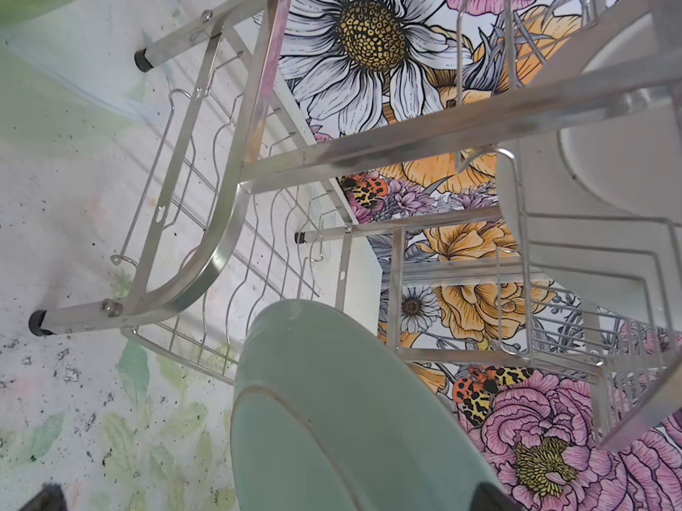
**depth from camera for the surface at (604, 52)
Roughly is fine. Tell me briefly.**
It's 26 cm away.

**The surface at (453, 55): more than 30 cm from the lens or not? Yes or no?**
yes

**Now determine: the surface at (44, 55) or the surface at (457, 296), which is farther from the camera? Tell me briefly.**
The surface at (457, 296) is the more distant one.

